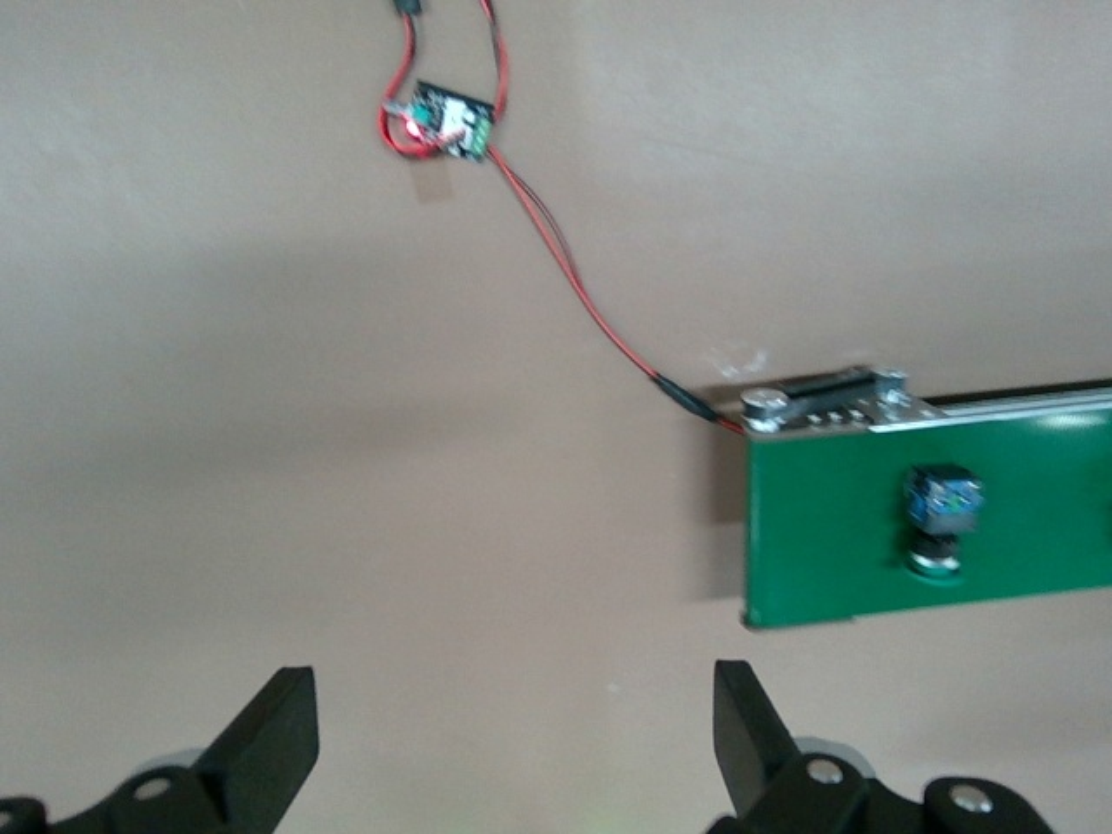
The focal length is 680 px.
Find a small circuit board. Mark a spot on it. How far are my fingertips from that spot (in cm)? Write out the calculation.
Where the fingertips would meet: pixel (519, 679), depth ≈ 16.4 cm
Small circuit board: pixel (454, 120), depth ≈ 41.3 cm
Ahead = object depth - fingertip depth = 41.3 - 16.4 = 24.9 cm
Right of the fingertips ≈ -5.6 cm
Down from the fingertips ≈ -24.9 cm
Total distance = √(ahead² + right² + down²) = √(24.9² + (-5.6)² + (-24.9)²) = 35.7 cm
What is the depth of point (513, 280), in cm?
45.8
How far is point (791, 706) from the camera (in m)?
0.611
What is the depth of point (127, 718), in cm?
56.0
